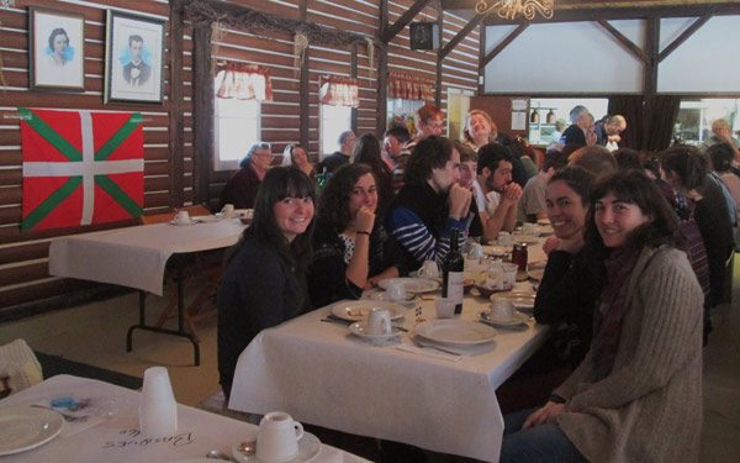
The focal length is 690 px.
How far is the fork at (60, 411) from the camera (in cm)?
170.7
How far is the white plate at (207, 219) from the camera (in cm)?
547.7
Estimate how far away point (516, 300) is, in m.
2.896
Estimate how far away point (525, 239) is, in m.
4.578
